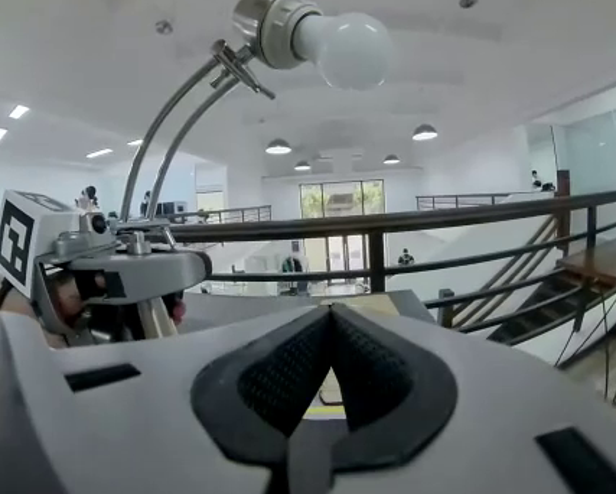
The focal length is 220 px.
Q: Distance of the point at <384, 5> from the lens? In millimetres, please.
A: 1733
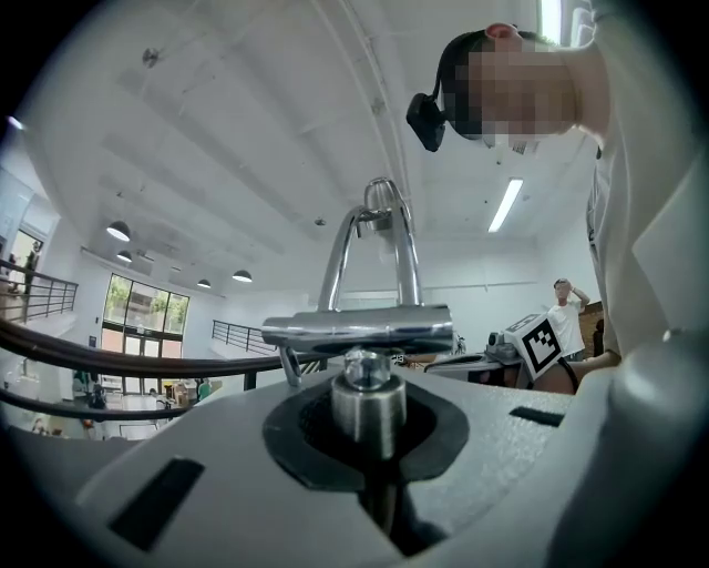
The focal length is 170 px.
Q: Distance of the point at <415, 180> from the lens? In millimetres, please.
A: 2407
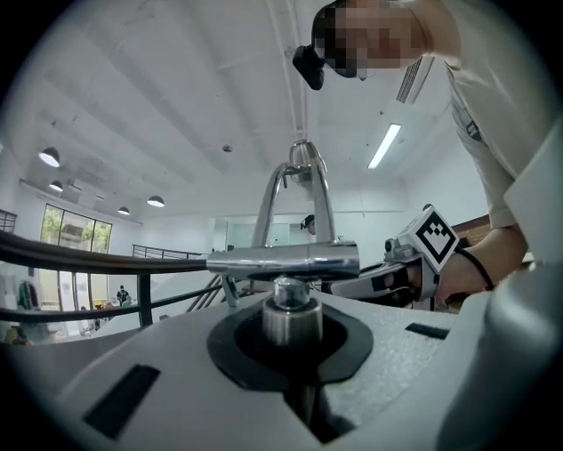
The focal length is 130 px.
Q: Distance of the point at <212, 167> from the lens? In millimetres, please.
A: 3911
